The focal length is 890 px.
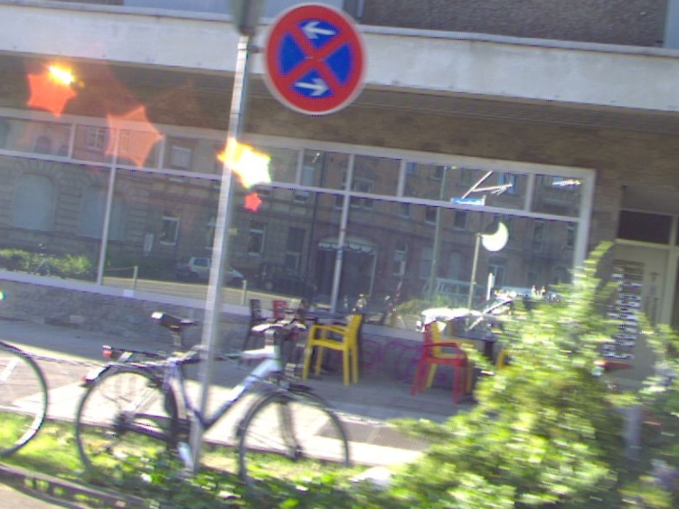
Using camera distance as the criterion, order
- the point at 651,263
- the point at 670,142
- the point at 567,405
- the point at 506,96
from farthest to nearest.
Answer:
the point at 651,263, the point at 670,142, the point at 506,96, the point at 567,405

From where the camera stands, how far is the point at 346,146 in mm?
12030

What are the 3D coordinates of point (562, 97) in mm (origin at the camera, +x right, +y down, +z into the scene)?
(2534, -1711, 10013)

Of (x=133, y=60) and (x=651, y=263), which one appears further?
(x=651, y=263)

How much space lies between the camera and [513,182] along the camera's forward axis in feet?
37.9

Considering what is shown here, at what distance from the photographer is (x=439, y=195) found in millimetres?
11778

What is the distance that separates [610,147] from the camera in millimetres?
11236

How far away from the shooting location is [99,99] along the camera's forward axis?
13038mm

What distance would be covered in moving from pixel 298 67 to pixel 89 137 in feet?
29.7

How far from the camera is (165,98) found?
12.8 meters

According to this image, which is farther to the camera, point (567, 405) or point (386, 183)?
point (386, 183)

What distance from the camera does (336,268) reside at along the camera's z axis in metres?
12.0

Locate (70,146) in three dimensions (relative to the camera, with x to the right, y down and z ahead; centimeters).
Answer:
(-386, -148, 1307)

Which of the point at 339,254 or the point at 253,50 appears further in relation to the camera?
the point at 339,254

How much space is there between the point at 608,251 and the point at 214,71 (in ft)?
17.6

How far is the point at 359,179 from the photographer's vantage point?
1208cm

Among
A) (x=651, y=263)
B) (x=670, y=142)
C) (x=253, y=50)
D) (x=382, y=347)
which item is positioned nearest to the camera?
(x=253, y=50)

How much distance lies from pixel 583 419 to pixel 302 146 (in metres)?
8.56

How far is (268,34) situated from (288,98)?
1.12ft

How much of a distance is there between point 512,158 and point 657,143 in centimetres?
182

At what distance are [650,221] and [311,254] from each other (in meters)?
5.46

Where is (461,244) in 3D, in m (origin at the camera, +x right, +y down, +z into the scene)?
(1.62, -0.12, 11.68)

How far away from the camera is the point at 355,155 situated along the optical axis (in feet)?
39.6
